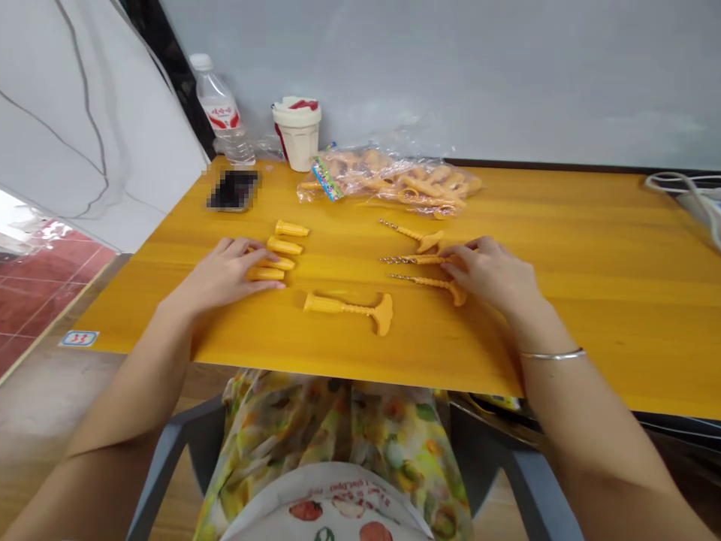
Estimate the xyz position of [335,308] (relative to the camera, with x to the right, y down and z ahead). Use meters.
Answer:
(-0.035, 0.066, 0.315)

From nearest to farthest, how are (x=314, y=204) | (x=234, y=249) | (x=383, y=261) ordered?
1. (x=234, y=249)
2. (x=383, y=261)
3. (x=314, y=204)

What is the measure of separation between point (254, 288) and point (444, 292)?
10.65 inches

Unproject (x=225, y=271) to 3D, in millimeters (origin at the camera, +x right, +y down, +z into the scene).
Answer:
(-155, 1, 254)

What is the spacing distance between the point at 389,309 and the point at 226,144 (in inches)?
21.81

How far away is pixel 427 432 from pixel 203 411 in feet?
1.34

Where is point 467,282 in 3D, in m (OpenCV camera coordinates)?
(0.134, 0.020, 0.326)

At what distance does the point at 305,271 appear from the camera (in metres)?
0.36

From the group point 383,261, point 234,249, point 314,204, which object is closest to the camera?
point 234,249

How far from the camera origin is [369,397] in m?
0.46

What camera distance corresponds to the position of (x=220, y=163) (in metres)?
0.52

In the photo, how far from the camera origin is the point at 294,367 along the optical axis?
291mm

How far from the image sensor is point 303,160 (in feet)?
1.62

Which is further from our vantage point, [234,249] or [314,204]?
[314,204]

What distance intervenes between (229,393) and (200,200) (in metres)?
0.55

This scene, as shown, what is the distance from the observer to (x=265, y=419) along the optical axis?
399mm

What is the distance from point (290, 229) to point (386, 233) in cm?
17.2

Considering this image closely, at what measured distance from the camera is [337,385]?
0.48 m

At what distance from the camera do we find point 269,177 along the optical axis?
501mm

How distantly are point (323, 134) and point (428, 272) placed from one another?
46.8 centimetres

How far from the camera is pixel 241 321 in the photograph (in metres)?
0.30
